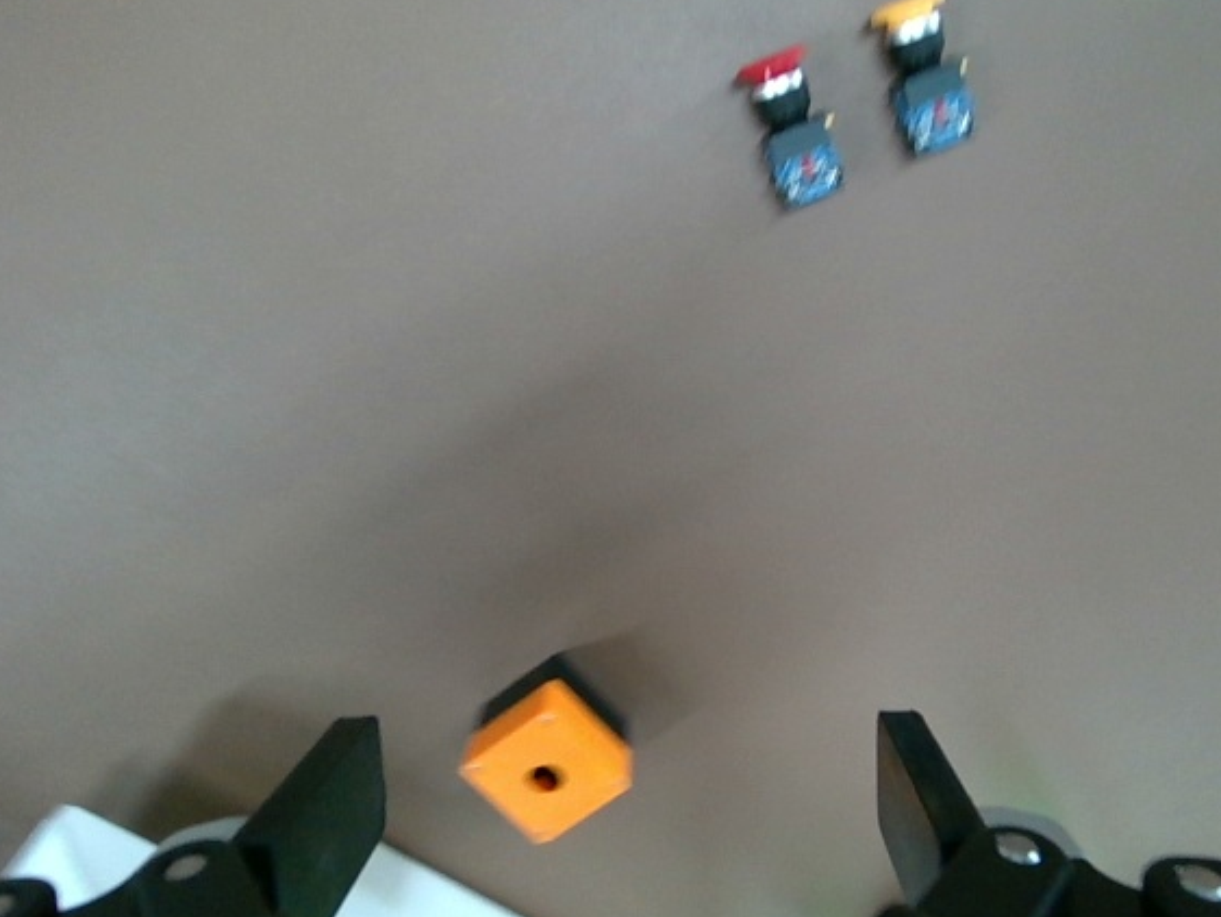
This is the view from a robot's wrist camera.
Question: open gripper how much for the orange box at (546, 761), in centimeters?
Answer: Around 8.7 cm.

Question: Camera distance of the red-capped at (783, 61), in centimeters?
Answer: Around 43.0 cm.

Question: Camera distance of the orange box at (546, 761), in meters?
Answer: Around 0.519 m.

